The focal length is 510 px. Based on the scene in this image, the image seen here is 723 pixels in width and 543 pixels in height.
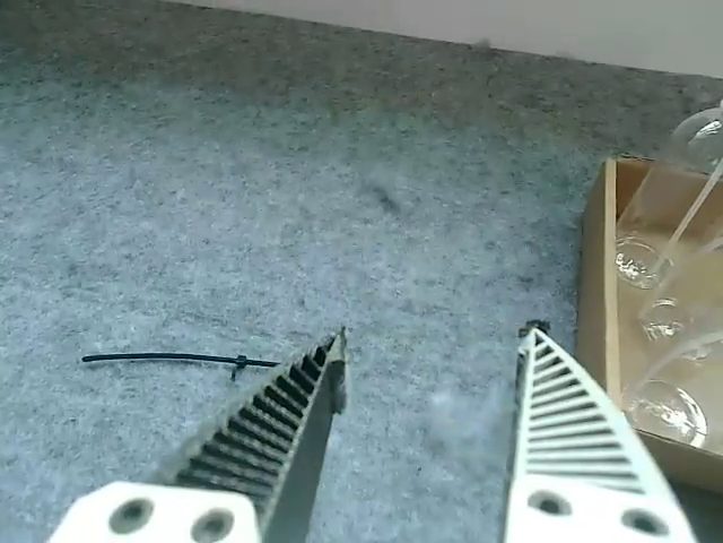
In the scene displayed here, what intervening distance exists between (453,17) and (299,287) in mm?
266

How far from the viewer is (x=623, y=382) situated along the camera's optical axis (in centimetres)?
24.0

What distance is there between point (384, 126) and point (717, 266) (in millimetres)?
215

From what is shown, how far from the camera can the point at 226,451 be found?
0.299 ft

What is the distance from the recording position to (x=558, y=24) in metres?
0.386

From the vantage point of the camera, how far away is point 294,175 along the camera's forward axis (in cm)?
32.0

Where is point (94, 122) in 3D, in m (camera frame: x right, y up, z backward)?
(-0.181, 0.101, -0.348)

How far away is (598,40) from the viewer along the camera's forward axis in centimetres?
38.8

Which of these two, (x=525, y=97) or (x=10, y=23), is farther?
(x=10, y=23)

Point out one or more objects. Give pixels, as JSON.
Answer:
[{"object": "black cable tie", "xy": [171, 356]}]

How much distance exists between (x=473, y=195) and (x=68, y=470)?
0.823ft

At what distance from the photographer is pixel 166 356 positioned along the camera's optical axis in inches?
9.60

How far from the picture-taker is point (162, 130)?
0.344 metres

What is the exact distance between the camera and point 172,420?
0.228 meters

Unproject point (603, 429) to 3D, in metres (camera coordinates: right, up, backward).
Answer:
(0.043, -0.028, -0.090)

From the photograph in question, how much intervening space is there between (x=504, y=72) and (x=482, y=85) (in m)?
0.025

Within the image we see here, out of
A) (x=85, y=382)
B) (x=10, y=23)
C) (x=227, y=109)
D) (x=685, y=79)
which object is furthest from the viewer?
(x=10, y=23)

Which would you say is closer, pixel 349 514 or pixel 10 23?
pixel 349 514
